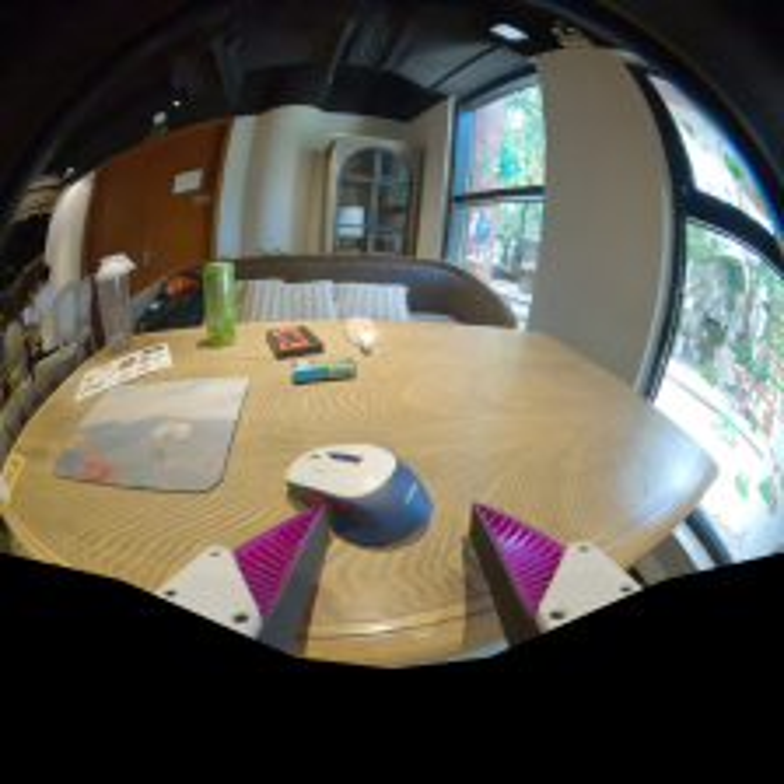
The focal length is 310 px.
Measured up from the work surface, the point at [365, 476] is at 0.044 m.
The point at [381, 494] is 0.040 m above the work surface.
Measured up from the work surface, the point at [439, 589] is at 0.000 m.
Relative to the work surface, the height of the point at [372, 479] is 0.044 m.
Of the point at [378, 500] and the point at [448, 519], the point at [448, 519] is lower.
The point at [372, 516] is 0.031 m above the work surface.
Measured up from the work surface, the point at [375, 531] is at 0.019 m.
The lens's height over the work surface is 0.178 m.
